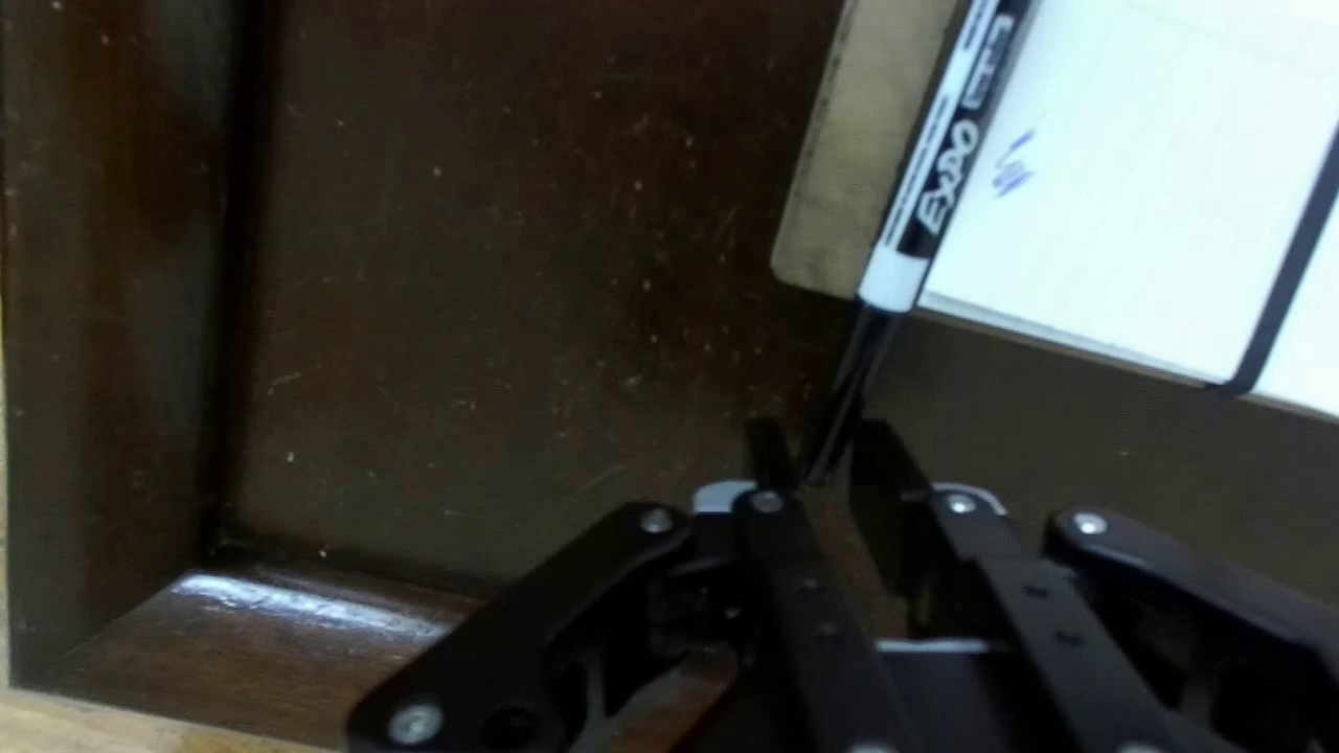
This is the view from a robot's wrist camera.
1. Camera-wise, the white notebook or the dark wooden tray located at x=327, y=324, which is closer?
The white notebook.
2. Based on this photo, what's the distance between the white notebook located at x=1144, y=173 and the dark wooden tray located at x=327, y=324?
About 178 mm.
